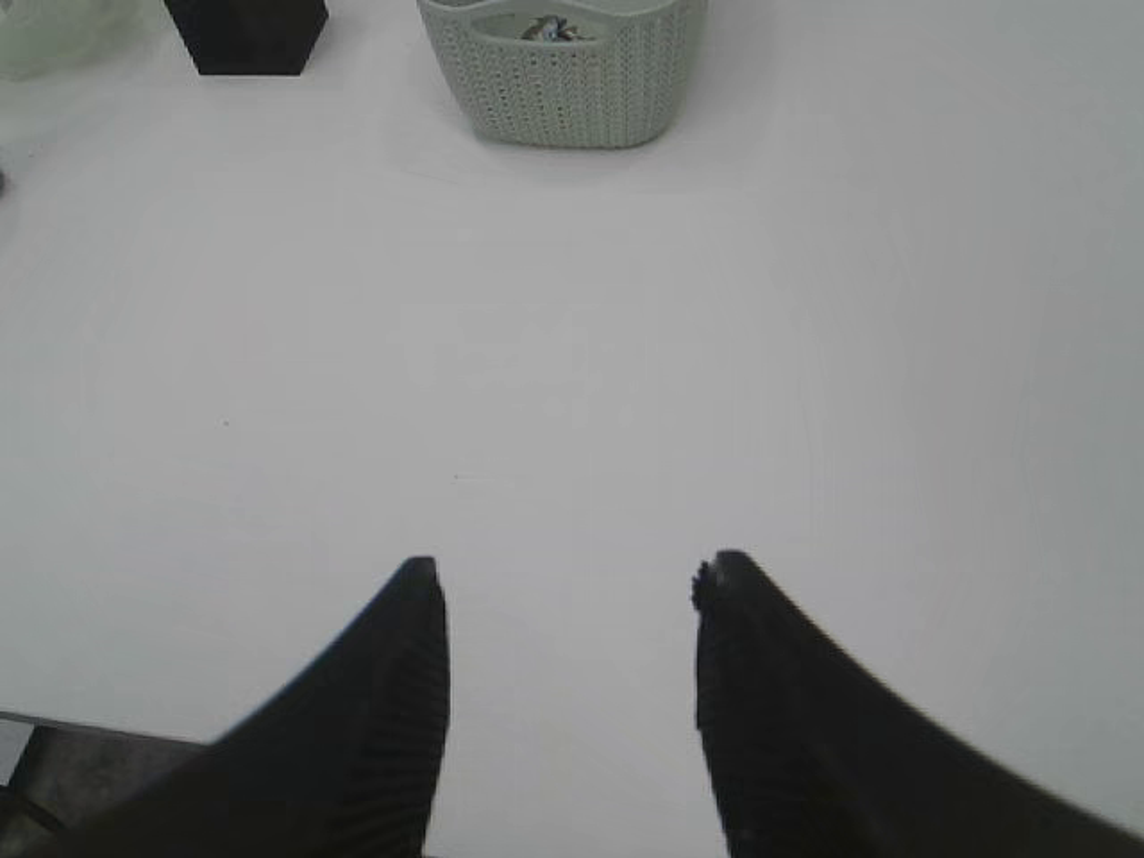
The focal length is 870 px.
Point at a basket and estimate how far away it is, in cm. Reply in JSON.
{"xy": [563, 70], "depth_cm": 45.6}
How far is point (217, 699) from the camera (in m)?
0.341
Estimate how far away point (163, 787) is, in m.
0.068
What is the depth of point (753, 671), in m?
0.090
